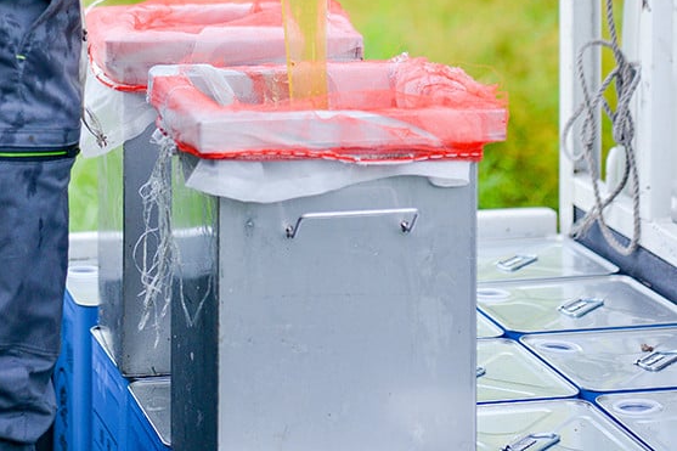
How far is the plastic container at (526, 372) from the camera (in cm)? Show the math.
Opposite edges: (476, 395), (577, 389)
True span ≈ 11.6 cm
Span in pixels = sqrt((577 - 476)^2 + (395 - 389)^2) = 101 px
Focal length ≈ 4550 px
Depth = focal length * true span / span in pixels = 4550 * 11.6 / 101 = 522.6 cm
